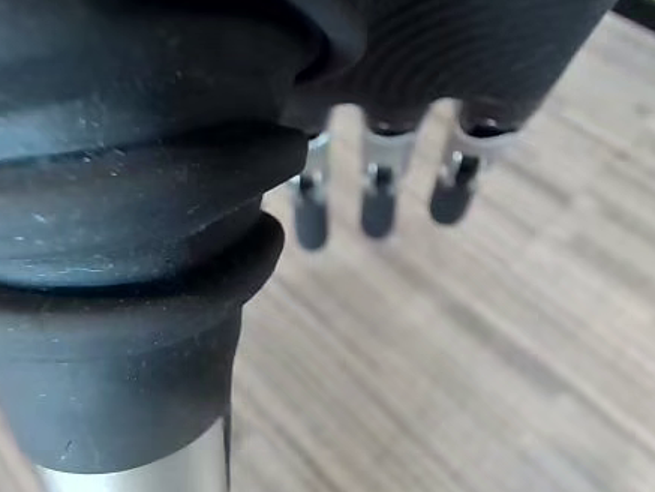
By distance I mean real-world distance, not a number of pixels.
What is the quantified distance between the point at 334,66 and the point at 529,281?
0.556 meters

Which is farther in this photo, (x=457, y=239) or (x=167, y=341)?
(x=457, y=239)

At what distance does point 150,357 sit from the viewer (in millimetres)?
70

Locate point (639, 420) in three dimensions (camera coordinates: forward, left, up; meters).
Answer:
(0.489, -0.340, -0.191)

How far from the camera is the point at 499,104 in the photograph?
4.09 inches

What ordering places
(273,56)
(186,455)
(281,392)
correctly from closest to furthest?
(273,56) → (186,455) → (281,392)

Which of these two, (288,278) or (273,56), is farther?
(288,278)

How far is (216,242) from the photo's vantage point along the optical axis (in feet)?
0.215

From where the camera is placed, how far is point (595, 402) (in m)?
0.499

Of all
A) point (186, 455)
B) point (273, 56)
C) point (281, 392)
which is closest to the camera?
point (273, 56)

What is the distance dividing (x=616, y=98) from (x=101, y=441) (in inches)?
31.20

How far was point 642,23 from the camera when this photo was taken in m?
0.719

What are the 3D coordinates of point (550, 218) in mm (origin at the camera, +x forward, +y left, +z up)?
(595, -294, 36)

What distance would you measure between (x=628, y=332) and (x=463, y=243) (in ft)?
0.701

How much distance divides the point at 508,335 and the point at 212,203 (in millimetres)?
544

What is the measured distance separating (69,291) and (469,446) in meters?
0.514

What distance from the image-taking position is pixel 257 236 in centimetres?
7.5

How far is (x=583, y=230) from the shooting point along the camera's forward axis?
587mm

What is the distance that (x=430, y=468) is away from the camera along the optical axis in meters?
0.482

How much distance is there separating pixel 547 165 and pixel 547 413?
33.0cm

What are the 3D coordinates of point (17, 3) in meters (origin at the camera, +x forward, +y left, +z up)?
(0.042, 0.028, 0.022)

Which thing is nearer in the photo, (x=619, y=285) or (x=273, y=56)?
(x=273, y=56)

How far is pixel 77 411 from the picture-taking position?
6.8 centimetres
